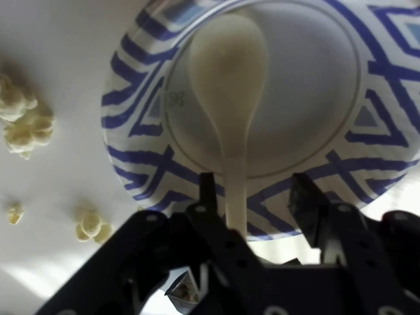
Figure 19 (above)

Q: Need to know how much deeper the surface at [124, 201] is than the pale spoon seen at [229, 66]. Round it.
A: 6 cm.
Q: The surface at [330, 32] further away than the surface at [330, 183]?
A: No.
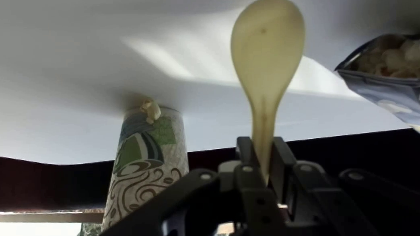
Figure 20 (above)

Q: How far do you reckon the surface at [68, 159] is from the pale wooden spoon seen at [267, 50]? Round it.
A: 47 cm.
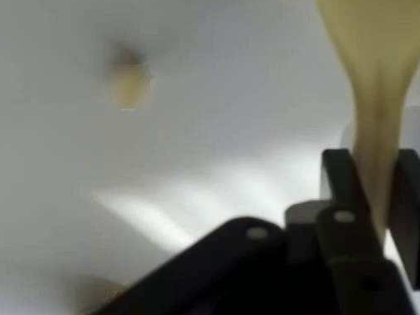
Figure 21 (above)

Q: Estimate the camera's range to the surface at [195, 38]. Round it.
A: 16 cm.
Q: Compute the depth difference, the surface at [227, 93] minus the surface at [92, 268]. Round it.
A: -10 cm.
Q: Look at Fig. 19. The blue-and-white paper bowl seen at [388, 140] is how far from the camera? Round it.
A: 16 cm.
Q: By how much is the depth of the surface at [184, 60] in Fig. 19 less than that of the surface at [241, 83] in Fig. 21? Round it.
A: 3 cm.
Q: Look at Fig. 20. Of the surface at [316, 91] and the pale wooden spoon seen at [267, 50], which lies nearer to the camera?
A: The pale wooden spoon seen at [267, 50].
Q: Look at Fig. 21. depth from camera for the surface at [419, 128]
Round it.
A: 20 cm.
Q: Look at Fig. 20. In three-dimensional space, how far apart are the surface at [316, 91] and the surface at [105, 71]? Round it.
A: 16 cm.
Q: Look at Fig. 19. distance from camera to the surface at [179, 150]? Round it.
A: 18 cm.
